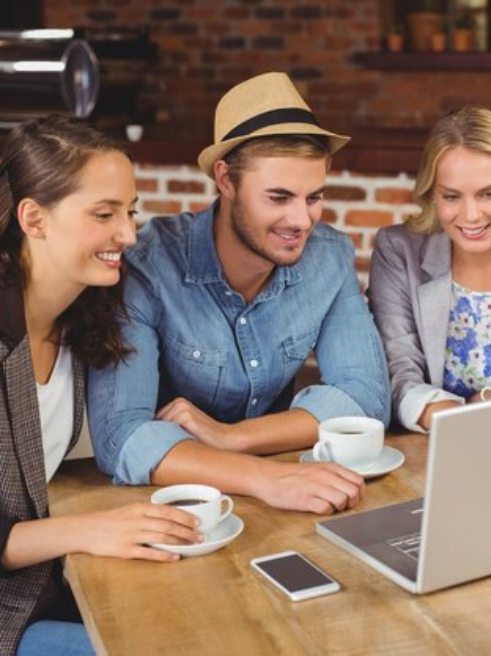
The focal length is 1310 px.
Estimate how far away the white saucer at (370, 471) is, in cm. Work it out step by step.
Edges: (299, 460), (404, 456)
Real size parallel to the image plane ~ 16.2 cm
Apparent size = sqrt((404 - 299)**2 + (460 - 456)**2) = 105 px
Distance = focal length * real size / apparent size = 1310 * 16.2 / 105 = 202.1 cm
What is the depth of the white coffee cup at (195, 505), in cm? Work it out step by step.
Edges: (159, 488), (220, 524)
Real size parallel to the image plane ~ 9.4 cm
Apparent size = sqrt((220 - 159)**2 + (524 - 488)**2) = 71 px
Distance = focal length * real size / apparent size = 1310 * 9.4 / 71 = 173.4 cm
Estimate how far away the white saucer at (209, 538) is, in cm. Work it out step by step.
Edges: (160, 550), (240, 518)
Real size parallel to the image plane ~ 11.3 cm
Apparent size = sqrt((240 - 160)**2 + (550 - 518)**2) = 86 px
Distance = focal length * real size / apparent size = 1310 * 11.3 / 86 = 172.1 cm
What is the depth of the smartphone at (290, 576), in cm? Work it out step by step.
Edges: (250, 562), (340, 589)
Real size parallel to the image plane ~ 11.6 cm
Apparent size = sqrt((340 - 250)**2 + (589 - 562)**2) = 94 px
Distance = focal length * real size / apparent size = 1310 * 11.6 / 94 = 161.7 cm
